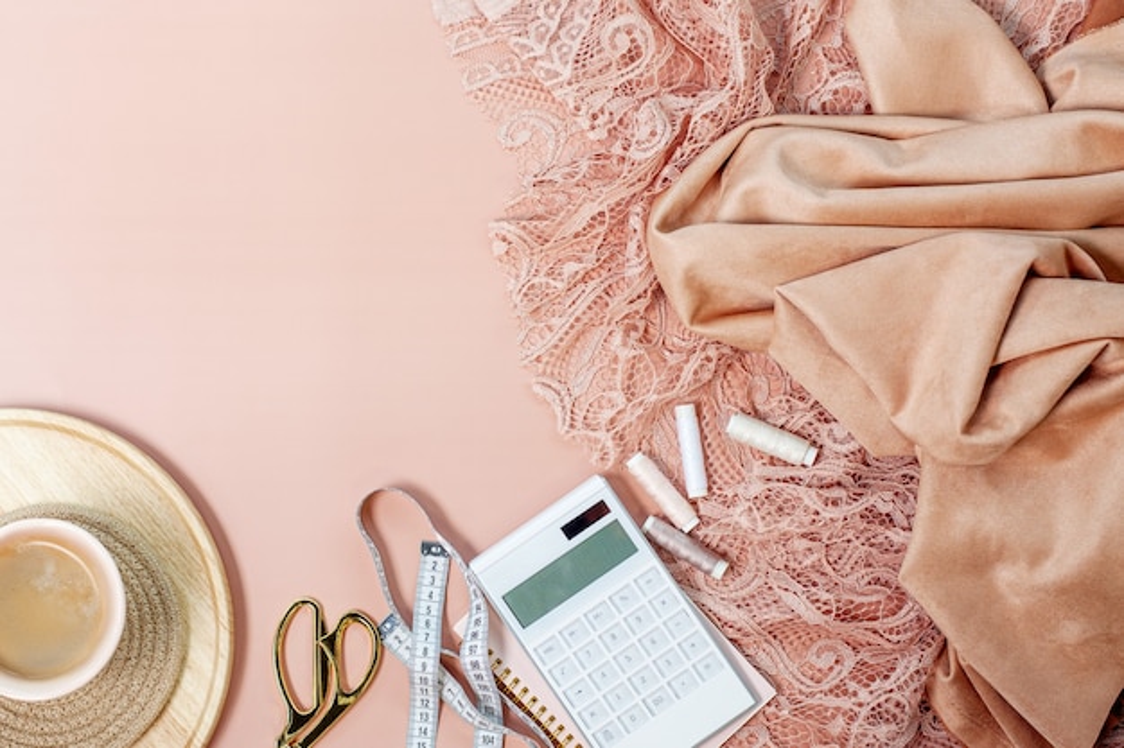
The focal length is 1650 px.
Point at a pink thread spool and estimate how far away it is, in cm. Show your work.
Position in the image: (663, 492)
Opposite edges: (632, 456), (693, 528)
Size in pixels = sqrt((693 - 632)^2 + (528 - 456)^2) = 94 px
Real size: about 6.6 cm
Depth = focal length * real size / size in pixels = 1650 * 6.6 / 94 = 115.9 cm
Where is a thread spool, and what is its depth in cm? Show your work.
Position in the image: (690, 451)
Opposite edges: (684, 404), (697, 497)
Size in pixels = sqrt((697 - 684)^2 + (497 - 404)^2) = 94 px
Real size: about 6.7 cm
Depth = focal length * real size / size in pixels = 1650 * 6.7 / 94 = 117.6 cm
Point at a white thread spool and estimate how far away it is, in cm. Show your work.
Position in the image: (771, 440)
Opposite edges: (729, 422), (814, 458)
Size in pixels = sqrt((814 - 729)^2 + (458 - 422)^2) = 92 px
Real size: about 6.4 cm
Depth = focal length * real size / size in pixels = 1650 * 6.4 / 92 = 114.8 cm
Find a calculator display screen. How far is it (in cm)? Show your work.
Position in the image: (570, 573)
Opposite edges: (512, 612), (627, 533)
Size in pixels = sqrt((627 - 512)^2 + (612 - 533)^2) = 140 px
Real size: about 9.8 cm
Depth = focal length * real size / size in pixels = 1650 * 9.8 / 140 = 115.5 cm
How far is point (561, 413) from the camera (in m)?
1.164
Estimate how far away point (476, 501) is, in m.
1.179
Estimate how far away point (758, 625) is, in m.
1.156
